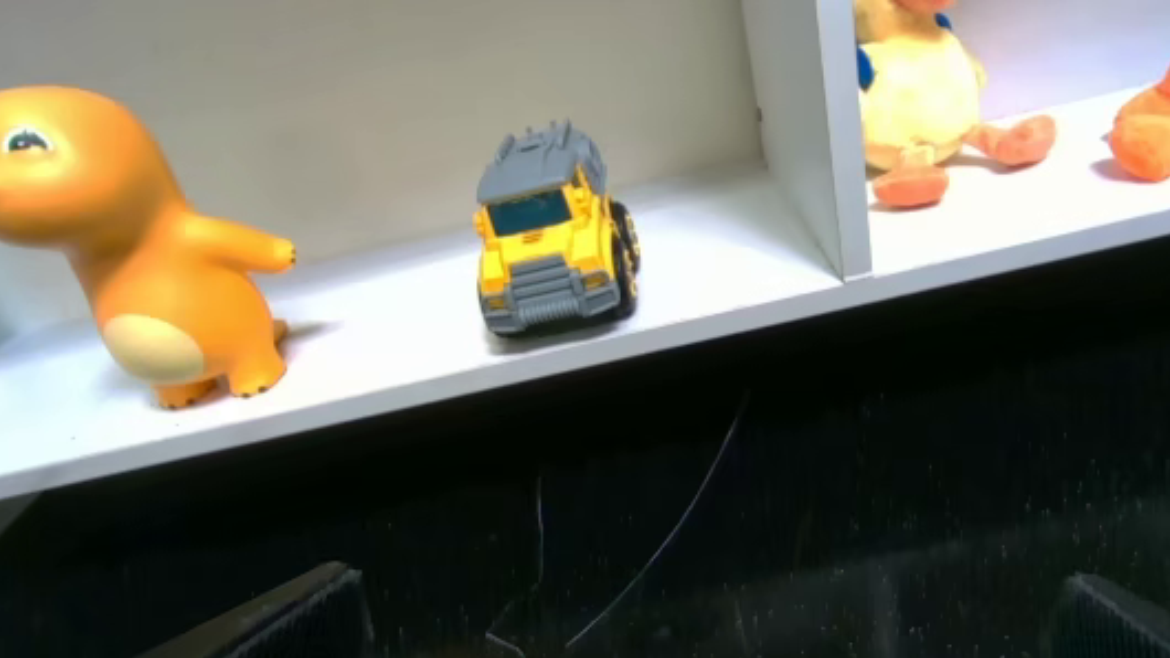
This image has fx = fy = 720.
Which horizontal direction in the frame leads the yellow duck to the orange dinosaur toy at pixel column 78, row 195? left
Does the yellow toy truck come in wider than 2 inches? yes
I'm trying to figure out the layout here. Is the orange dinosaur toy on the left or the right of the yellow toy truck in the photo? left
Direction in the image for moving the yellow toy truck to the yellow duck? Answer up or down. up
